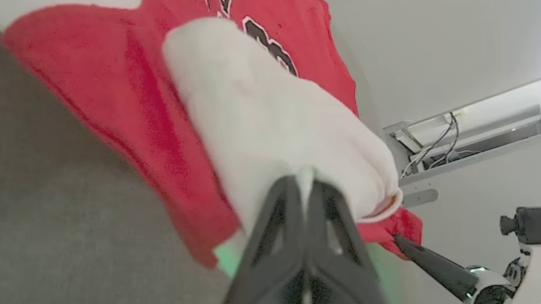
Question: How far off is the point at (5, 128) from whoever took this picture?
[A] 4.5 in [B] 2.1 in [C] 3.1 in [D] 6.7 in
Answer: D

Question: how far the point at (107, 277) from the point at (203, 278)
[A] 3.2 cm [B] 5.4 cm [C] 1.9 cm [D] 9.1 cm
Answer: B

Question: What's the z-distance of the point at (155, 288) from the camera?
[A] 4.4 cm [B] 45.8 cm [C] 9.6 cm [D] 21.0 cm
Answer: D

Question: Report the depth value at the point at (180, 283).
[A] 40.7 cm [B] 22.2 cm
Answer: B

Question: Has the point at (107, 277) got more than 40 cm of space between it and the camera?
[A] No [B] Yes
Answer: A

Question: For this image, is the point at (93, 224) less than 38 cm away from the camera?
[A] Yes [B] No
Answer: A

